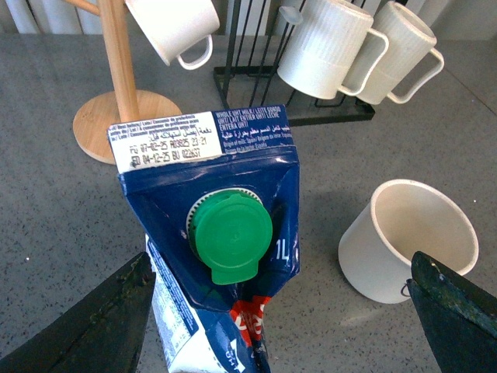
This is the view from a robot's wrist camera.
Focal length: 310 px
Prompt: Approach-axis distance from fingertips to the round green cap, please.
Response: 1.4 centimeters

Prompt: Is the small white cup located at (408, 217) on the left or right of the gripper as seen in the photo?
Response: right

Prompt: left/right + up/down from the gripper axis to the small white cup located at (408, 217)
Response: right 15.5 centimeters, down 11.3 centimeters

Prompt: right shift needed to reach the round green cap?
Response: no

